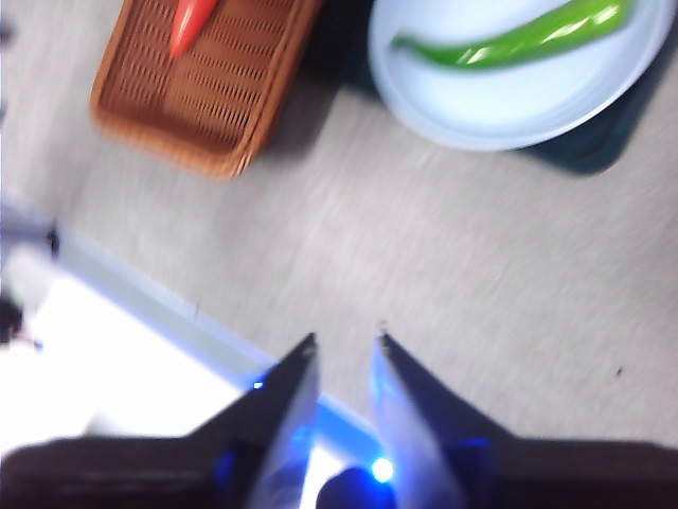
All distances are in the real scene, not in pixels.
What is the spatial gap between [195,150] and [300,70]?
0.117m

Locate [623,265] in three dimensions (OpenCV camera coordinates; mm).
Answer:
(182, 8, 316)

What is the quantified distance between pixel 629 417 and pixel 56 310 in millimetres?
545

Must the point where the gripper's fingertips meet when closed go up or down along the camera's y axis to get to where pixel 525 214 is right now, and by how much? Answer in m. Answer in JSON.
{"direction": "up", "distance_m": 0.053}

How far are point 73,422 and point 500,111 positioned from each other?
0.508 meters

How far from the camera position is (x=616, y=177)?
323 millimetres

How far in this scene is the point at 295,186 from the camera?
1.379 ft

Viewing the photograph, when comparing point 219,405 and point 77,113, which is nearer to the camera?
point 219,405

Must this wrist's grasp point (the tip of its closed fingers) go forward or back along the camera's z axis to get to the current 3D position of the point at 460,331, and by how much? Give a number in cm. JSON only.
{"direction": "forward", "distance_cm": 22.0}

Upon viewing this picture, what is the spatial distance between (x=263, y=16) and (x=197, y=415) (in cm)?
37.0

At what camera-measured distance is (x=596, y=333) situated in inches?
12.57

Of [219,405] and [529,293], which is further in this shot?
[219,405]

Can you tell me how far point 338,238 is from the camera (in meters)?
0.400

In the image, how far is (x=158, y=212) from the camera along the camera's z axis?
48.0 centimetres

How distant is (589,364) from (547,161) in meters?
0.141

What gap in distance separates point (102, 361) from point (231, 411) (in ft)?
1.548

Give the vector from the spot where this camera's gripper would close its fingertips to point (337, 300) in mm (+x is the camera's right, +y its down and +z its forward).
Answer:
(-8, 14, 262)

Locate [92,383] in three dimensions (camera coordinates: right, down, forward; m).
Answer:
(-0.262, 0.134, 0.494)

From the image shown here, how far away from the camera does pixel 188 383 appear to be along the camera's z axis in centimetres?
44.8

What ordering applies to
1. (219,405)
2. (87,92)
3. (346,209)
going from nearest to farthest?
(346,209) < (219,405) < (87,92)

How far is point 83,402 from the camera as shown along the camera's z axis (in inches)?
19.53

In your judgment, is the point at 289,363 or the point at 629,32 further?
the point at 629,32

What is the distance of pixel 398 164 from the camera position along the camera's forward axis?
384mm

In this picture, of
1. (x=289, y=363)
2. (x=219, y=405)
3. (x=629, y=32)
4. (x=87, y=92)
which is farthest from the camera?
(x=87, y=92)

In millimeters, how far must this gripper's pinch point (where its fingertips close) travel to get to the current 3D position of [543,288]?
243

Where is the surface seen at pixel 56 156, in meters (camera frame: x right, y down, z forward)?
(-0.331, -0.110, 0.547)

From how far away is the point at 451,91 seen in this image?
36.5 cm
